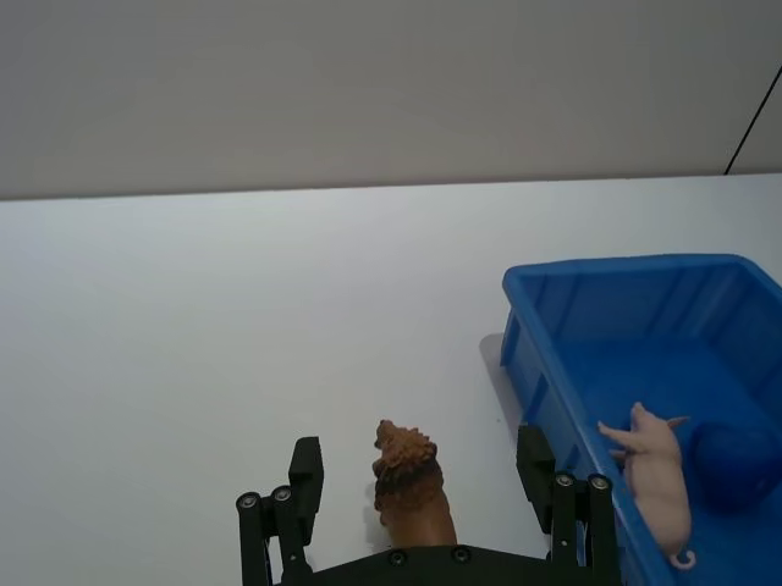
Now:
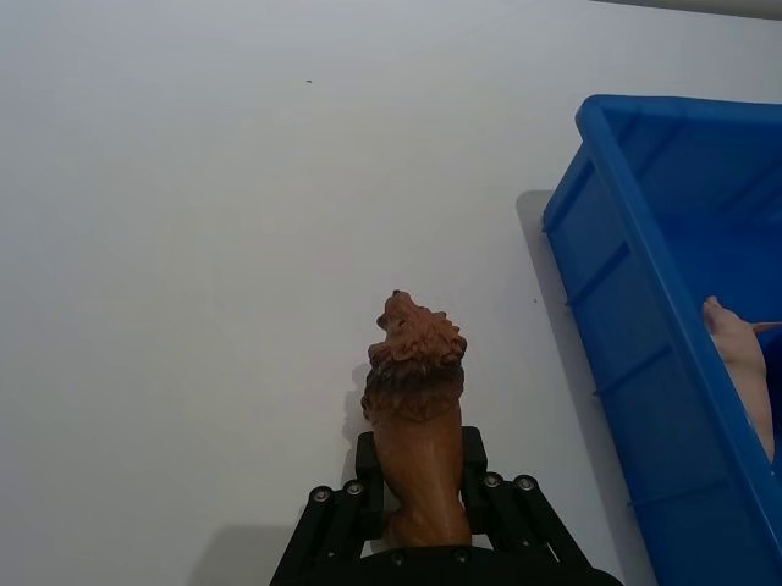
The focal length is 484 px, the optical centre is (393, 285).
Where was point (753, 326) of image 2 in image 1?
[667, 422]
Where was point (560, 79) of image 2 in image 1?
[508, 245]
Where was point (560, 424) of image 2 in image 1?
[526, 519]
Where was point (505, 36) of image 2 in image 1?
[463, 217]
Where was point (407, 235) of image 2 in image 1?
[395, 380]
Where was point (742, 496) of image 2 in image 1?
[629, 545]
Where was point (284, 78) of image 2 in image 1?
[297, 272]
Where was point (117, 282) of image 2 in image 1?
[183, 436]
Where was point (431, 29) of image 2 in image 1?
[406, 220]
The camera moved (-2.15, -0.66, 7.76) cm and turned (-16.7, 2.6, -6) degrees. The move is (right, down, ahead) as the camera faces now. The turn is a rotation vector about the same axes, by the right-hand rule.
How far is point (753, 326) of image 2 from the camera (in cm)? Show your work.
Same point in image 1: (667, 422)
Lens distortion: small
With the camera's turn undone = (667, 422) rotated by (16.7, -2.6, 6) degrees = (620, 301)
Parallax in x = 620 − 753 = -133 px
Pixels from centre = 620 − 393 = 227 px
Depth = (focal length × move right − pixels from centre × move ahead) / parallax = (484 × (-2.15) − 227 × 7.76) / (-133) = (-1040.6 − 1761.52) / (-133) = -2802.12 / (-133) = 21.1 cm
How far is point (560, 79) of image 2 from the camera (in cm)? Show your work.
Same point in image 1: (508, 245)
Lens distortion: small
With the camera's turn undone = (508, 245) rotated by (16.7, -2.6, 6) degrees = (503, 109)
Parallax in x = 503 − 560 = -57 px
Pixels from centre = 503 − 393 = 110 px
Depth = (focal length × move right − pixels from centre × move ahead) / parallax = (484 × (-2.15) − 110 × 7.76) / (-57) = (-1040.6 − 853.6) / (-57) = -1894.2 / (-57) = 33.2 cm
